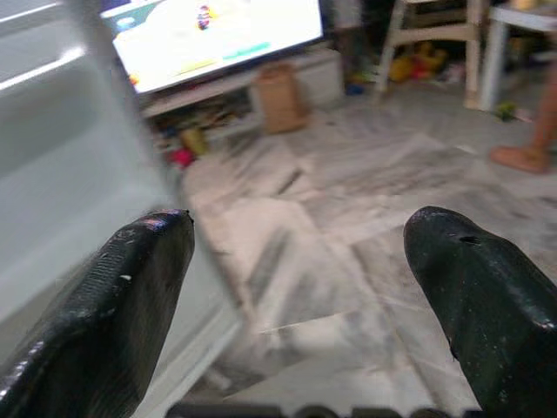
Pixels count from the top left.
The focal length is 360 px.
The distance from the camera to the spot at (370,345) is 922mm.
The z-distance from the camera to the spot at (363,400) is 828mm.
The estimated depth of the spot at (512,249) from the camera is 73mm.
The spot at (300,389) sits 870mm from the camera.
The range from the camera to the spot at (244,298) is 1130mm.
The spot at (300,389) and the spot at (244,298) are 347mm apart.
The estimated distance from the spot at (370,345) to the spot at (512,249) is 938mm.
